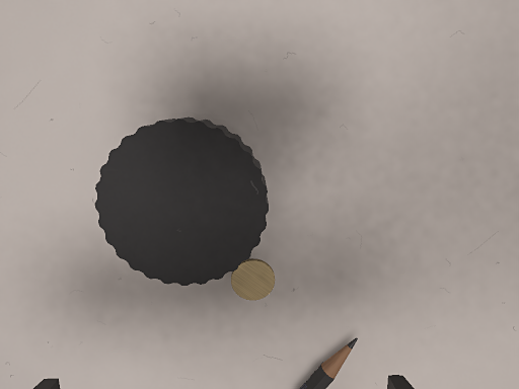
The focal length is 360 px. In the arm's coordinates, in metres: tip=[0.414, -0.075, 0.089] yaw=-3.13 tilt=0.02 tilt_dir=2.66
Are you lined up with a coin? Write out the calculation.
Coin: pixel (252, 280)
Spot straight below the gripper: (234, 274)
Offset right in the image ≈ 0.008 m
Offset up in the image ≈ -0.002 m
Image right, in the arm's axes = (cos(yaw), sin(yaw)) = (cos(-3.13), sin(-3.13)) = (-1.000, -0.012)
Image up, in the arm's axes = (-sin(yaw), cos(yaw)) = (0.012, -1.000)
Move = offset right × image right + offset up × image up = 0.008 × (-1.000, -0.012) + (-0.002) × (0.012, -1.000) = (-0.008, 0.002) m
Target = tip + move = (0.414, -0.075) + (-0.008, 0.002) = (0.406, -0.073) m
Length of the move = √((-0.008)² + 0.002²) = 0.008 m
Lined up (within 0.02 m)? 0.008 < 0.02, so yes
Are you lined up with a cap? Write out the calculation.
Cap: pixel (182, 201)
Spot straight below the gripper: (234, 274)
Offset right in the image ≈ -0.016 m
Offset up in the image ≈ 0.038 m
Image right, in the arm's axes = (cos(yaw), sin(yaw)) = (cos(-3.13), sin(-3.13)) = (-1.000, -0.012)
Image up, in the arm's axes = (-sin(yaw), cos(yaw)) = (0.012, -1.000)
Move = offset right × image right + offset up × image up = -0.016 × (-1.000, -0.012) + 0.038 × (0.012, -1.000) = (0.016, -0.038) m
Target = tip + move = (0.414, -0.075) + (0.016, -0.038) = (0.430, -0.113) m
Length of the move = √(0.016² + (-0.038)²) = 0.041 m
Lined up (within 0.02 m)? 0.041 ≥ 0.02, so no
